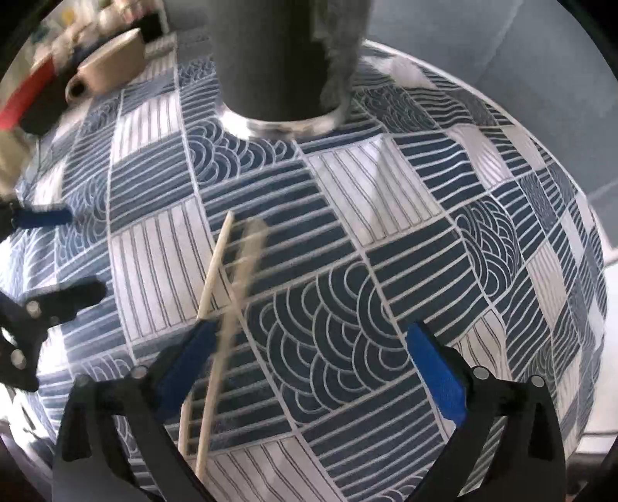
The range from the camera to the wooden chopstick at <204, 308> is 5 inches.
